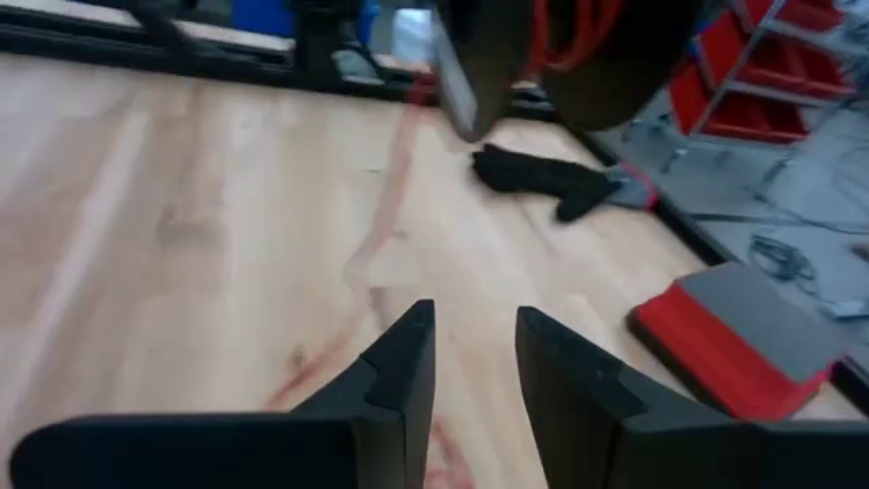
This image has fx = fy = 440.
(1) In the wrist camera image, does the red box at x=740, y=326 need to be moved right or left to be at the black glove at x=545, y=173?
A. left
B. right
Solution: A
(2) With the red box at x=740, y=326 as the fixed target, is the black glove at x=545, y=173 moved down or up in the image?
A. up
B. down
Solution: B
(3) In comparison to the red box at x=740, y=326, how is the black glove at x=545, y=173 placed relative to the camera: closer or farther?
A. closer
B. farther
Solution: B
